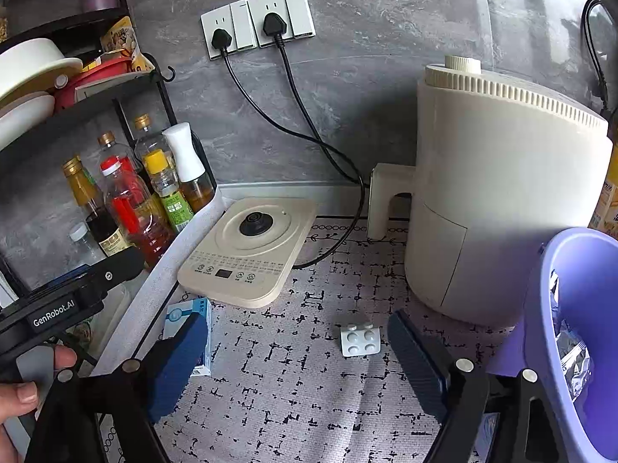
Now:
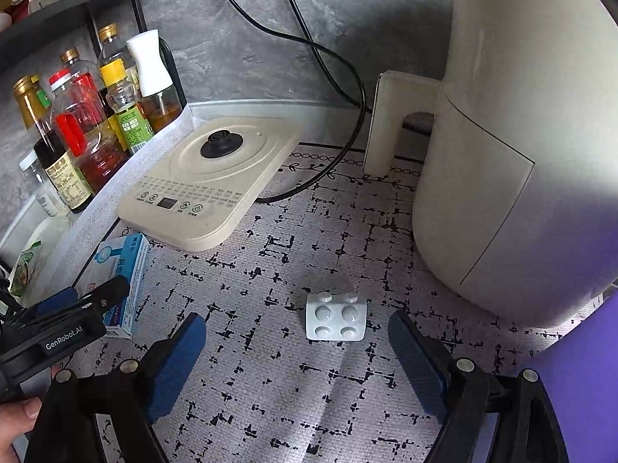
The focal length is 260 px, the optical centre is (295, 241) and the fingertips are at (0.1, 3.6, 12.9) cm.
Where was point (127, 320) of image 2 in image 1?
[207, 361]
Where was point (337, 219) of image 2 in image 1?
[352, 274]
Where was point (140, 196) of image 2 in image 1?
[196, 268]
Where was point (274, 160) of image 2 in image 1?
[301, 235]
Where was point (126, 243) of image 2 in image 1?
[194, 306]
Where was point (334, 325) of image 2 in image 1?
[360, 344]
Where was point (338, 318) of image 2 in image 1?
[362, 339]
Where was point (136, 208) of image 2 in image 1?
[196, 278]
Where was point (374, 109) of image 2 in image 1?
[370, 191]
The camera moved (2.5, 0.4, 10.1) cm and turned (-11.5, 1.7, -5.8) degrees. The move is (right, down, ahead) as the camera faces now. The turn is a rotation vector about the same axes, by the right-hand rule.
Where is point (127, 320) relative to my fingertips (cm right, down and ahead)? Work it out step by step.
Match in image 1: (207, 361)
Lens distortion: too large to triangulate
Depth by eye: about 18.4 cm
Right of the camera: about -14.6 cm
Down from the camera: about 6.9 cm
From the fingertips = (right, down, depth) - fingertips = (-14.6, 6.9, 18.4) - (0.1, 3.6, 12.9) = (-14.7, 3.3, 5.5) cm
Between the fingers? no
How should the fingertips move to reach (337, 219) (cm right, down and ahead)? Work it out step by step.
Match in image 1: (352, 274)
Lens distortion: small
Corrected for the turn = (352, 274) rotated by (11.5, -1.7, 5.8) degrees = (343, 227)
Parallax in y = 227 - 219 = 8 px, too small to triangulate
Depth by eye: about 25.0 cm
Right of the camera = (x - centre x) * depth / focal length = (337 - 295) * 25.0 / 260 = 4.0 cm
Down from the camera = (y - centre y) * depth / focal length = (219 - 241) * 25.0 / 260 = -2.1 cm
From the fingertips = (right, down, depth) - fingertips = (4.0, -2.1, 25.0) - (0.1, 3.6, 12.9) = (3.9, -5.7, 12.1) cm
Between the fingers? no
